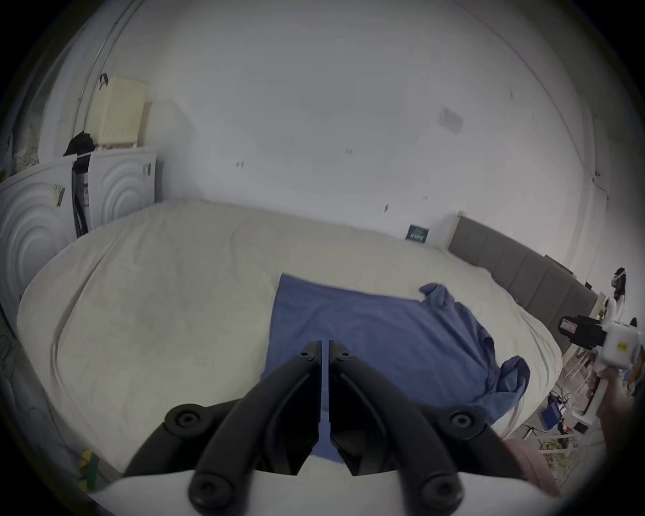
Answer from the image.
(1) whether point (482,323) is farther from the viewer than point (457,154)
True or false?
Solution: false
(2) What's the range from the camera to point (250,160), in cm? Digits only.
Solution: 100.3
(3) Which has the larger distance to the camera, point (371,197) or point (397,379)?
Solution: point (371,197)
(4) How much farther from the viewer is point (301,164) than point (354,323), in cm? Digits only.
Solution: 65.3
(5) Between point (397,379) and point (301,164), what's the distance, in cm? Digits only.
Solution: 113.8
(6) How far is point (371,197) away from point (457,154), in cm? Digits only.
Solution: 85.8
